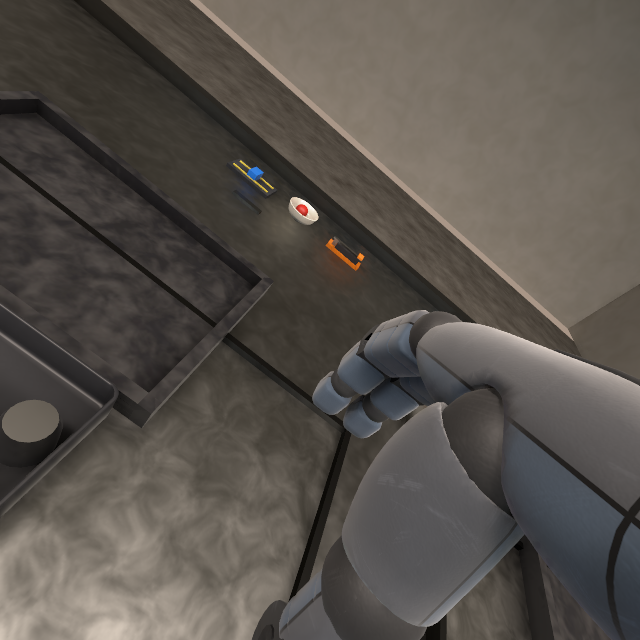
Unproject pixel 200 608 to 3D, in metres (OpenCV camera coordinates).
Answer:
(-0.158, 0.381, 0.494)

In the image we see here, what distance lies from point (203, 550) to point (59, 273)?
0.518 meters

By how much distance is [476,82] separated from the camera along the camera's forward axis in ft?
18.898

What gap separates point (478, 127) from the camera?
6.043m

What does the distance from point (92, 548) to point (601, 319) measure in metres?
8.207

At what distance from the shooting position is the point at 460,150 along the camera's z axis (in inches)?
247.08

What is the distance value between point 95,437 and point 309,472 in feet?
1.235

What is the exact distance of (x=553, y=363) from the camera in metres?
0.066

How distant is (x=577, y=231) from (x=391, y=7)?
4.662m

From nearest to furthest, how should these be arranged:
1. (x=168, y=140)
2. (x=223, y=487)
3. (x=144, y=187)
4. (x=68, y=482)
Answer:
(x=68, y=482) < (x=223, y=487) < (x=144, y=187) < (x=168, y=140)

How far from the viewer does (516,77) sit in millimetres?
5595

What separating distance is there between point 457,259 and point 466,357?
237.95 inches

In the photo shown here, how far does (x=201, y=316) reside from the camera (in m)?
0.786

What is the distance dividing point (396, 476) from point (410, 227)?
5524 mm

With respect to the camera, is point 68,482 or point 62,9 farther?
point 62,9

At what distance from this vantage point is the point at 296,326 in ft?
3.311

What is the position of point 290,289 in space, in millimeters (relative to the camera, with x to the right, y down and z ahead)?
(-87, -90, 1100)

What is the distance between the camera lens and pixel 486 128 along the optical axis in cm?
601.9

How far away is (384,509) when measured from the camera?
0.069m

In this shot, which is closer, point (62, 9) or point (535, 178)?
point (62, 9)

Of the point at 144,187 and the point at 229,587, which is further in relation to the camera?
the point at 144,187

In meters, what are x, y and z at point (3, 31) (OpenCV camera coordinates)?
(-0.897, -0.818, 1.060)

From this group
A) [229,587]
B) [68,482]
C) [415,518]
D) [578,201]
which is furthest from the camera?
[578,201]
